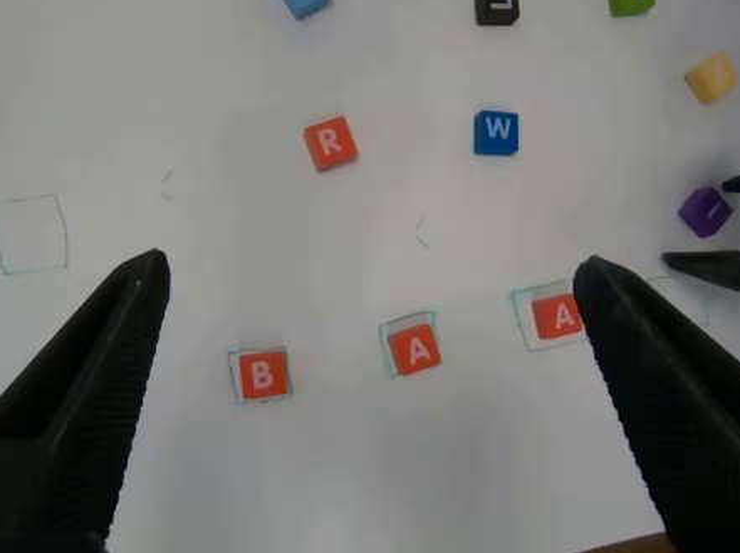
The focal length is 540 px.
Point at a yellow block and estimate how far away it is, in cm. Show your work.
Location: (710, 76)
Endpoints: (702, 60), (722, 96)
Size in the image = √((722 - 702)² + (96 - 60)²) = 41 px
Real size ≈ 3.5 cm
Depth = focal length × real size / size in the image = 540 × 3.5 / 41 = 46.1 cm
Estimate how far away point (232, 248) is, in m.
0.38
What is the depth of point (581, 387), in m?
0.42
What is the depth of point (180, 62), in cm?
38.2
